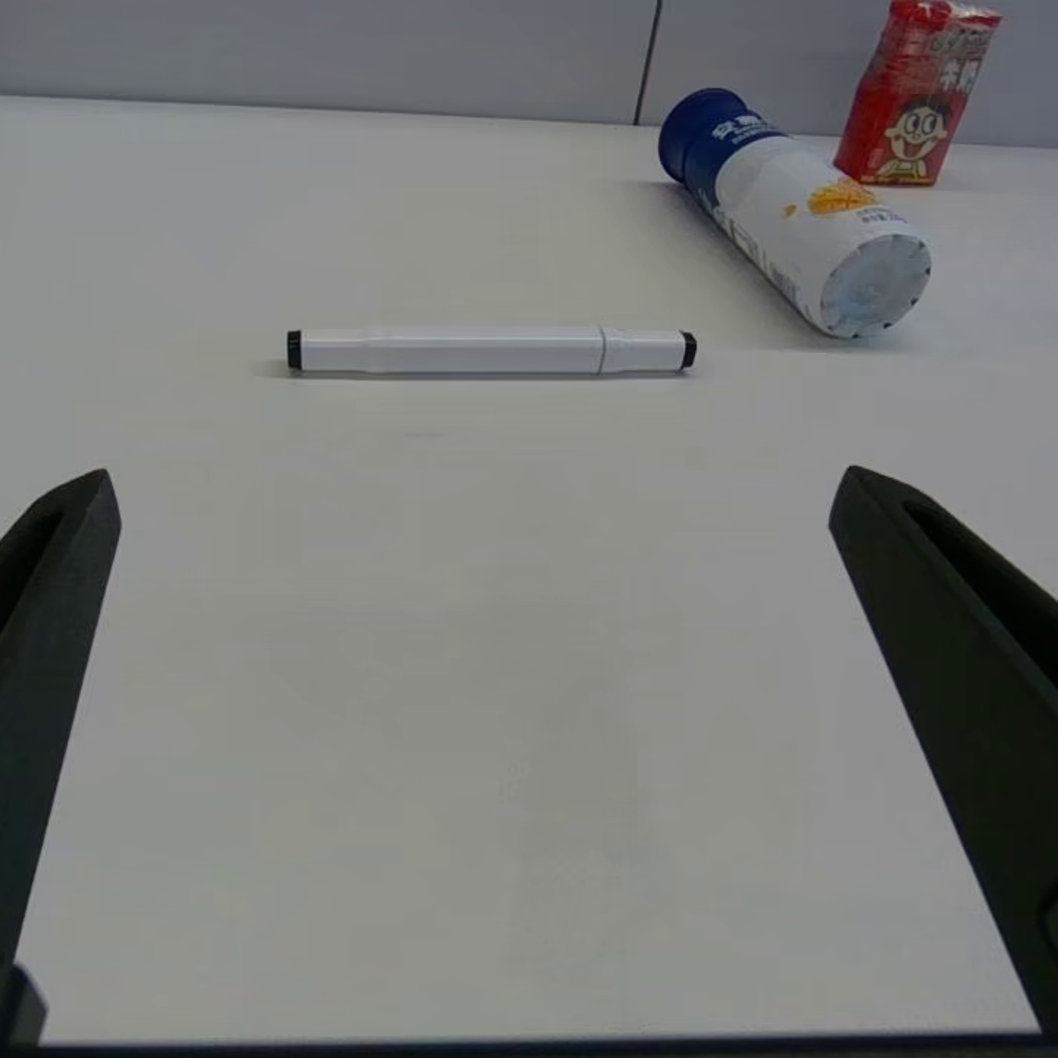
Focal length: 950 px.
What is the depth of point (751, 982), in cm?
18.1
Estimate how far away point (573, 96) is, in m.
0.568
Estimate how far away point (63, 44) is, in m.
0.543
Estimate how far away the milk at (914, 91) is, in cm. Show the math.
Physical span ~ 5.5 cm
Edges: (865, 71), (963, 111)
Apparent span = sqrt((963 - 865)**2 + (111 - 71)**2) = 106 px
Distance from the camera = focal length * physical span / apparent span = 950 * 5.5 / 106 = 49.3 cm
